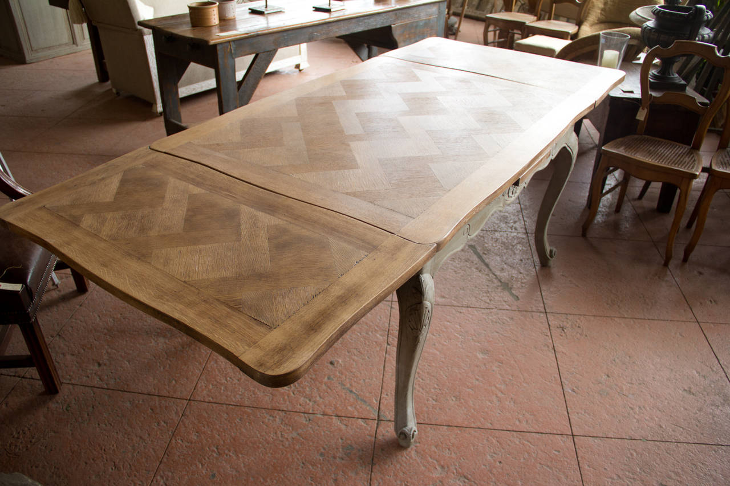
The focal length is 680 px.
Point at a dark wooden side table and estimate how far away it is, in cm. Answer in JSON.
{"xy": [627, 122], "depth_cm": 342.3}
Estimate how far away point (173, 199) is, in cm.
183.9
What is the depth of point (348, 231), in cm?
174.3
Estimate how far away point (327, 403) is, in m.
2.368
